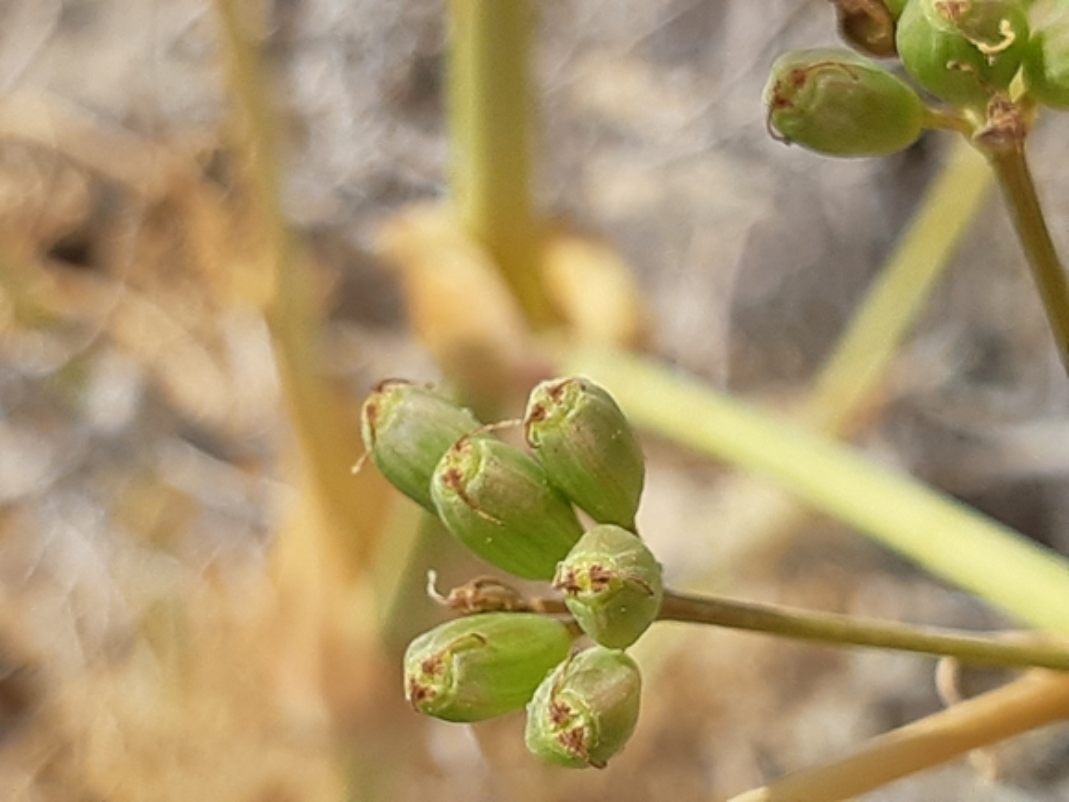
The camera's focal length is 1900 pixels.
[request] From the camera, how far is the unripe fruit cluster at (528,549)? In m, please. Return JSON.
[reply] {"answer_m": 0.055}
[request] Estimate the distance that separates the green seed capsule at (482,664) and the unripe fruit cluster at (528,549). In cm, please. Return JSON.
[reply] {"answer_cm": 0.4}
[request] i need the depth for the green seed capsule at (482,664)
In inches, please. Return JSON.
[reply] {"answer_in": 2.1}
